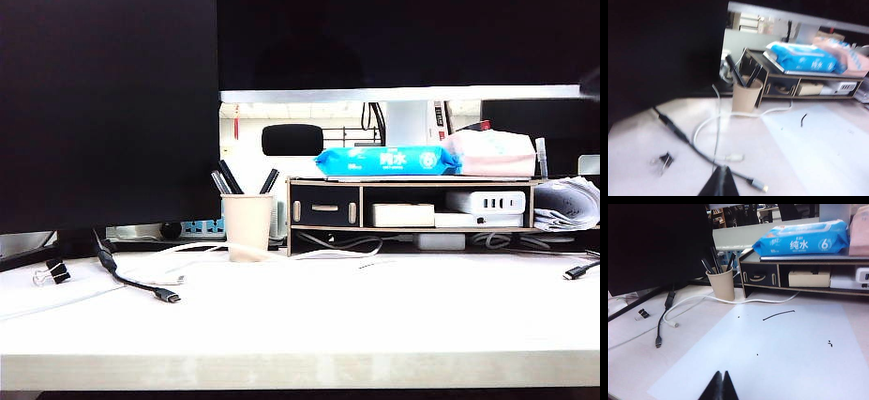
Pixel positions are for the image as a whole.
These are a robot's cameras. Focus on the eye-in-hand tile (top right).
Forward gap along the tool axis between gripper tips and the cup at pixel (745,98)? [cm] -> Roughly 32.6 centimetres.
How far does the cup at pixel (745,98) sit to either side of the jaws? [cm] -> Probably 1.6 centimetres right.
